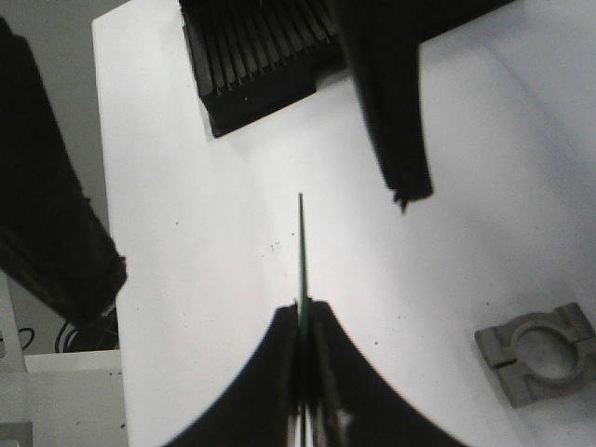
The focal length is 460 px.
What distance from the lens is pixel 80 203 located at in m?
0.106

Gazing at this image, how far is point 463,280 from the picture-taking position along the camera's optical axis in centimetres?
26.6

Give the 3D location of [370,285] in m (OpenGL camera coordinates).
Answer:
(0.046, -0.044, -0.281)

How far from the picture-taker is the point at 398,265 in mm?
282

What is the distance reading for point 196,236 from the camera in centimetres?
33.9

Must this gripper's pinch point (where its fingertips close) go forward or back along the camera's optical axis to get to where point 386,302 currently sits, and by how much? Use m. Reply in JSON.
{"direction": "forward", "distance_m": 0.157}

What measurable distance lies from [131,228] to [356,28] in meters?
0.324

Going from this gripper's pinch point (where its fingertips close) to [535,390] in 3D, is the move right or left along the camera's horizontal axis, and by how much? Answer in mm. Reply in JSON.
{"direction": "right", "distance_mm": 112}

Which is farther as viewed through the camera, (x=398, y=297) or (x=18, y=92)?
(x=398, y=297)

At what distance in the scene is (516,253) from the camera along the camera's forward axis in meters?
0.264

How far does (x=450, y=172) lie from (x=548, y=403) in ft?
0.467

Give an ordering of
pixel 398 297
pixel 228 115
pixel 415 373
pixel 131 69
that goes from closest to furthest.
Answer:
pixel 415 373 → pixel 398 297 → pixel 228 115 → pixel 131 69

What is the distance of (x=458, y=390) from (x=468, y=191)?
120mm

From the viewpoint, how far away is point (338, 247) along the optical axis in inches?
11.80

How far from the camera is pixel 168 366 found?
0.973 ft

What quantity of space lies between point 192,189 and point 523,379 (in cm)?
25.6

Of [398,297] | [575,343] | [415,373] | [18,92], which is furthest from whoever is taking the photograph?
[398,297]

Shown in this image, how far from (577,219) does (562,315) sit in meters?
0.062

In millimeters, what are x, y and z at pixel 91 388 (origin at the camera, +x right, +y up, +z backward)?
(-289, -250, -658)

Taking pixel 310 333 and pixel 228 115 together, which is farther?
pixel 228 115

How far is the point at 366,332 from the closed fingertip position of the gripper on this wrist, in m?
0.161

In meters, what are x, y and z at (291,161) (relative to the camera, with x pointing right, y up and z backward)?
(-0.002, 0.039, -0.345)

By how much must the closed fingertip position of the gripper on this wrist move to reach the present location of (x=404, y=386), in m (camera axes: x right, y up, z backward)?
(0.056, -0.061, -0.133)

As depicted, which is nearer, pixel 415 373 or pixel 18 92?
pixel 18 92

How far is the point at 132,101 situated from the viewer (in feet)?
1.432

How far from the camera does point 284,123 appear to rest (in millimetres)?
365

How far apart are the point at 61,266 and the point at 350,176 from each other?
24.8 centimetres
